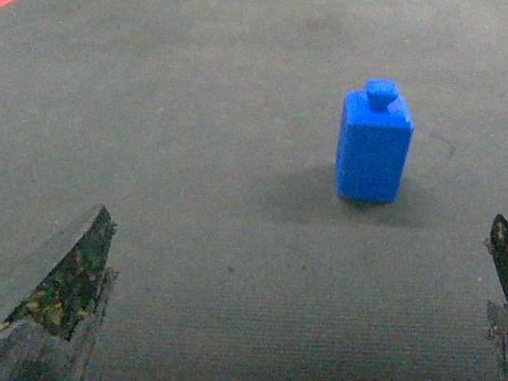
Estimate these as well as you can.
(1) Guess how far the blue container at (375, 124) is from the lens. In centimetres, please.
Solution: 31.0
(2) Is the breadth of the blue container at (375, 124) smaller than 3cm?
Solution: No.
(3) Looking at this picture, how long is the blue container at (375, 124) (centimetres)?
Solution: 9.4
